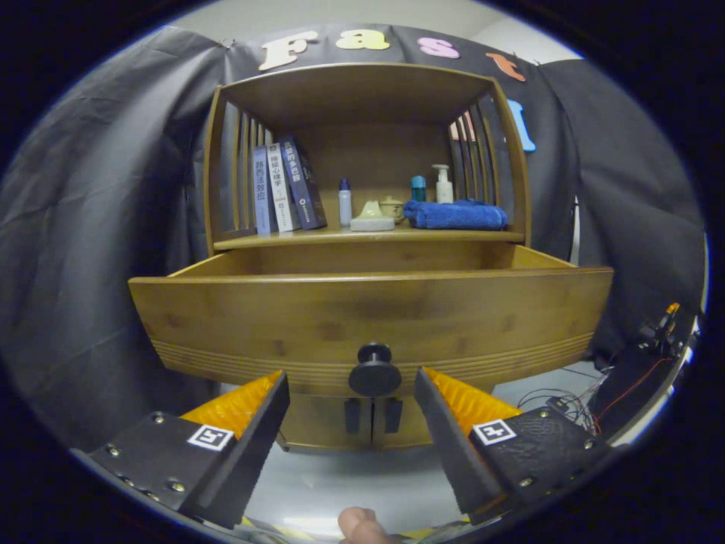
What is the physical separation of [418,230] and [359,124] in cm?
48.3

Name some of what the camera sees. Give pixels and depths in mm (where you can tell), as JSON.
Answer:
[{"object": "white pump bottle", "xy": [442, 183], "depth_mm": 587}, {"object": "folded blue towel", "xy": [456, 215], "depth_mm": 406}, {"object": "pale green dish", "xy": [373, 217], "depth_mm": 410}, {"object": "wooden cabinet", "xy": [369, 317]}, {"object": "pale floor", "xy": [347, 483]}, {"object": "small white bottle", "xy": [345, 202], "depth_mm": 596}]

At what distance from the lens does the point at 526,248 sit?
0.323m

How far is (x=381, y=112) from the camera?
1.724ft

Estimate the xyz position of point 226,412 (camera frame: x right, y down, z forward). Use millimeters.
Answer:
(-62, 73, 82)

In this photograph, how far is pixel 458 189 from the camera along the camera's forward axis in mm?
624

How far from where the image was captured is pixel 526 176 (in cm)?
33.8

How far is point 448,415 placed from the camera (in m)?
0.087

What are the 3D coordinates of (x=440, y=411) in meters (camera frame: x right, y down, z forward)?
(0.038, 0.074, 0.095)

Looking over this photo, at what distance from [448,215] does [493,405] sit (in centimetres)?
37.8

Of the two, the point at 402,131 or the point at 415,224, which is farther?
the point at 402,131

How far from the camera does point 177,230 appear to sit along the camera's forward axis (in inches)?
26.22

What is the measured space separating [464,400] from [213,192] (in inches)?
18.72

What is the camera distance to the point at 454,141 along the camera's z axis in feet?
1.989

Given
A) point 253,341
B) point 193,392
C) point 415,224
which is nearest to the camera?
point 253,341

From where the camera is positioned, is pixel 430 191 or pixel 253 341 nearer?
pixel 253 341

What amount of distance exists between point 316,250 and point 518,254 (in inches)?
13.70

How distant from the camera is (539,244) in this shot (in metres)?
0.811
